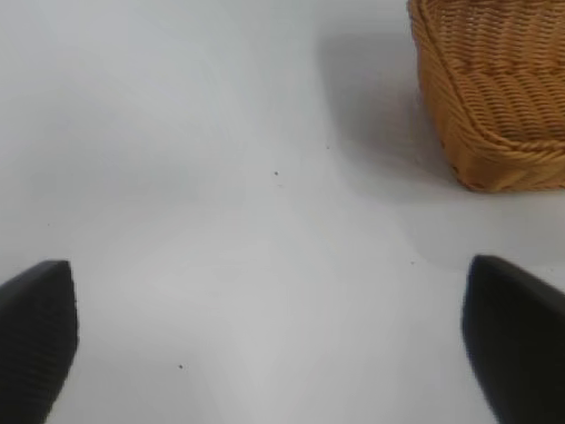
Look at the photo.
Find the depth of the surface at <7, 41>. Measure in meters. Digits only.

0.516

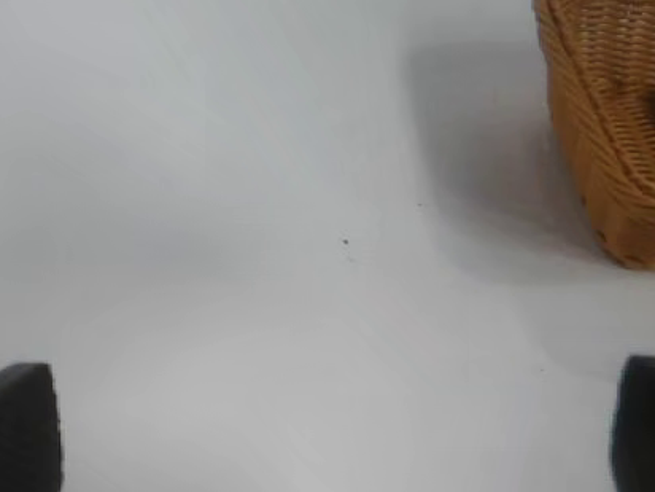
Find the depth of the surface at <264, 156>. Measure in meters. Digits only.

0.494

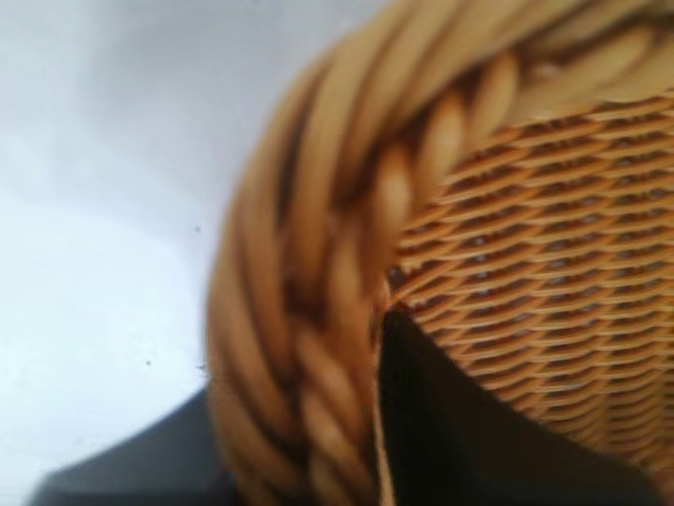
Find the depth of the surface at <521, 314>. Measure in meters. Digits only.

0.150

